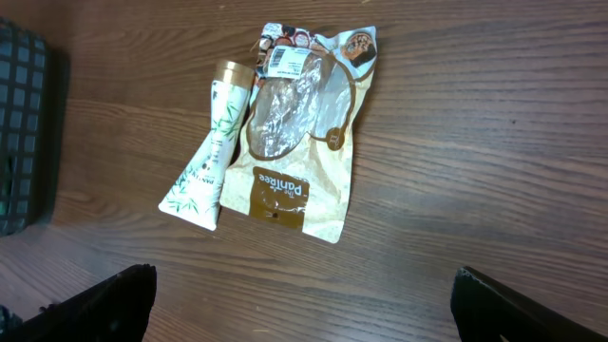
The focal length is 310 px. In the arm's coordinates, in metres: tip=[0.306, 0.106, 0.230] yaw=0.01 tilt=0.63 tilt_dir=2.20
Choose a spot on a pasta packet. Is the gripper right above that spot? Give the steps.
Pasta packet: pixel (288, 175)
Going straight down, the gripper lands at: (393, 219)
Error right in the picture ≈ -0.110 m
Error up in the picture ≈ 0.046 m
Picture right, in the arm's axes = (cos(yaw), sin(yaw)) = (cos(0.01), sin(0.01)) = (1.000, 0.010)
Picture up, in the arm's axes = (-sin(yaw), cos(yaw)) = (-0.010, 1.000)
Move = error right × picture right + error up × picture up = -0.110 × (1.000, 0.010) + 0.046 × (-0.010, 1.000) = (-0.110, 0.045) m
Target = tip + move = (0.306, 0.106) + (-0.110, 0.045) = (0.196, 0.151) m
Distance to move = √((-0.110)² + 0.045²) = 0.119 m
Lined up (within 0.02 m)? 0.119 ≥ 0.02, so no
